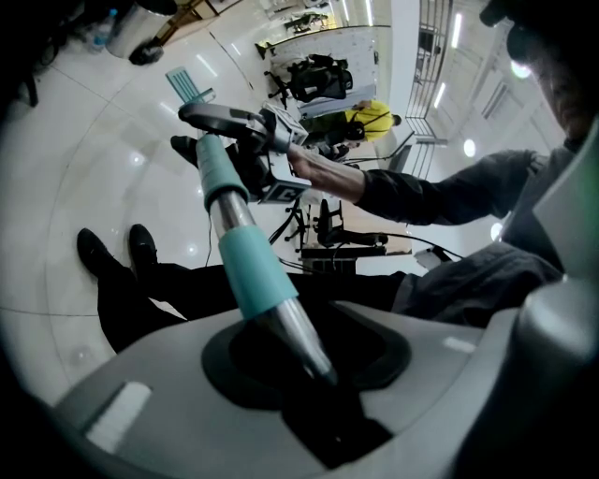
What is the depth value of the surface at (368, 128)?
134 cm.
What is the depth value of the surface at (295, 110)?
228 cm.
What is the depth value of the surface at (362, 215)?
230 cm.
What is the depth value of the surface at (291, 242)?
181 cm.
What is the depth value of the surface at (391, 144)?
298 cm.
